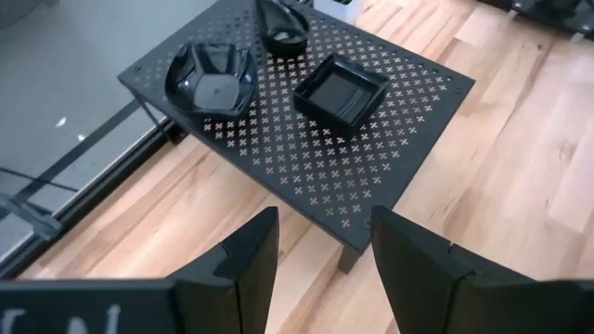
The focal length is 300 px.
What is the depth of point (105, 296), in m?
0.034
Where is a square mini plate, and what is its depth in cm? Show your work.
Location: (339, 96)
Opposite edges: (309, 75), (372, 112)
Apparent size = √((372 - 309)² + (112 - 75)²) = 73 px
True size ≈ 6.6 cm
Depth = focal length · true size / apparent size = 300 · 6.6 / 73 = 27.1 cm
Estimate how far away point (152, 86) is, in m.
0.321
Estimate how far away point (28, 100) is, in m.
1.635
